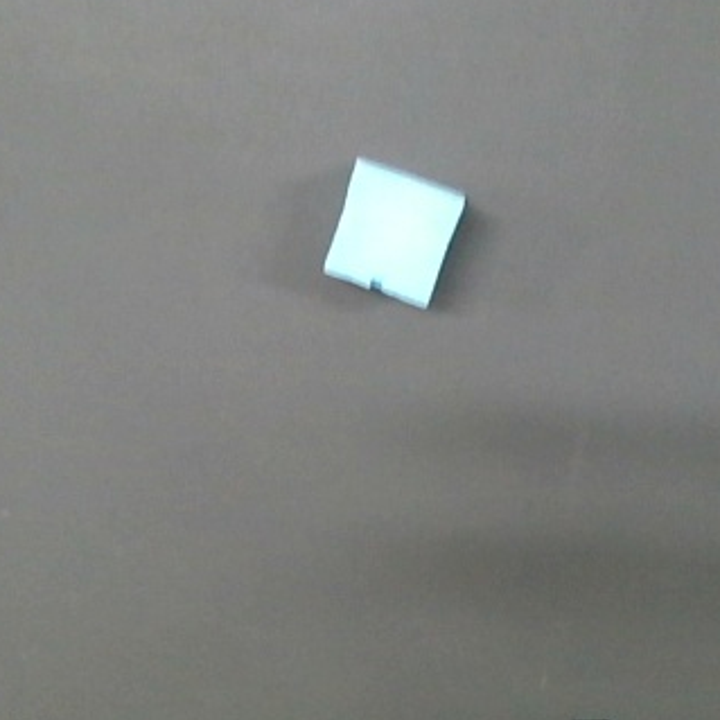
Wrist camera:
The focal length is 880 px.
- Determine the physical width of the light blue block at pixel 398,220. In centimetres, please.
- My estimate is 5.9 cm.
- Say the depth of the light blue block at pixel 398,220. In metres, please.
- It's 0.465 m away.
